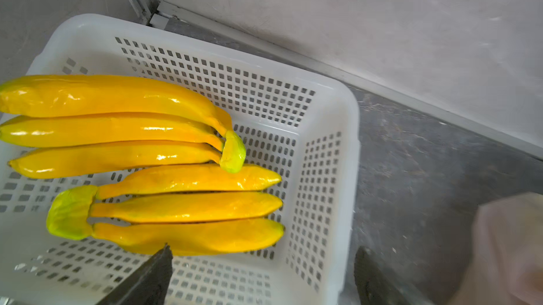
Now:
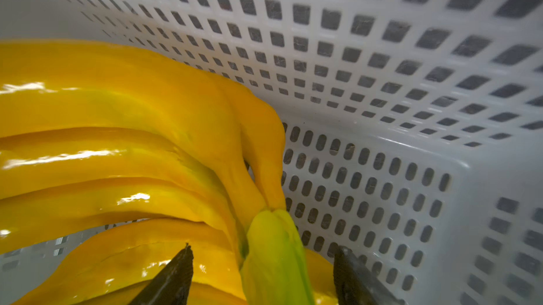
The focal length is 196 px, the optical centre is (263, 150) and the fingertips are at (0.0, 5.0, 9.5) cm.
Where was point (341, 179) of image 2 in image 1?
[257, 145]
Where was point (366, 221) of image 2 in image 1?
[267, 161]
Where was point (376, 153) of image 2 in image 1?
[269, 133]
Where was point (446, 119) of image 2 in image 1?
[291, 116]
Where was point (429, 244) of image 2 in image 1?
[291, 167]
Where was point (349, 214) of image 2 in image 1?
[261, 159]
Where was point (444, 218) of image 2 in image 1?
[295, 156]
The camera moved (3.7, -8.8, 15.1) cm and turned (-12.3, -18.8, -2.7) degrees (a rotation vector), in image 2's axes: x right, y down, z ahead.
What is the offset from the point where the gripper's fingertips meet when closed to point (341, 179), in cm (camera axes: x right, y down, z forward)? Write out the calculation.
Match in image 1: (257, 145)
Lens distortion: small
Corrected for the turn = (257, 145) rotated by (12.3, 18.8, 2.7) degrees = (325, 102)
Disparity in y = 102 - 179 = -77 px
Pixels from centre = 102 - 150 = -48 px
Depth = (focal length * move down - pixels from centre * move ahead) / disparity = (196 * (-8.8) - (-48) * 15.1) / (-77) = (-1724.8 - (-724.8)) / (-77) = -1000 / (-77) = 13.0 cm
Right of the camera = (x - centre x) * depth / focal length = (341 - 263) * 13.0 / 196 = 5.2 cm
Down from the camera = (y - centre y) * depth / focal length = (179 - 150) * 13.0 / 196 = 1.9 cm
Offset = (right, down, depth) - fingertips = (5.2, 1.9, 13.0) - (0.0, 5.0, 9.5) = (5.2, -3.1, 3.5) cm
Between the fingers? no
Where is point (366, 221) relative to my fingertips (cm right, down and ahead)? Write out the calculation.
Match in image 1: (267, 161)
Lens distortion: small
Corrected for the turn = (267, 161) rotated by (12.3, 18.8, 2.7) degrees = (335, 119)
Disparity in y = 119 - 221 = -102 px
Pixels from centre = 119 - 150 = -31 px
Depth = (focal length * move down - pixels from centre * move ahead) / disparity = (196 * (-8.8) - (-31) * 15.1) / (-102) = (-1724.8 - (-468.1)) / (-102) = -1256.7 / (-102) = 12.3 cm
Right of the camera ~ 6.5 cm
Down from the camera ~ 4.2 cm
Offset = (right, down, depth) - fingertips = (6.5, 4.2, 12.3) - (0.0, 5.0, 9.5) = (6.5, -0.8, 2.8) cm
Between the fingers? no
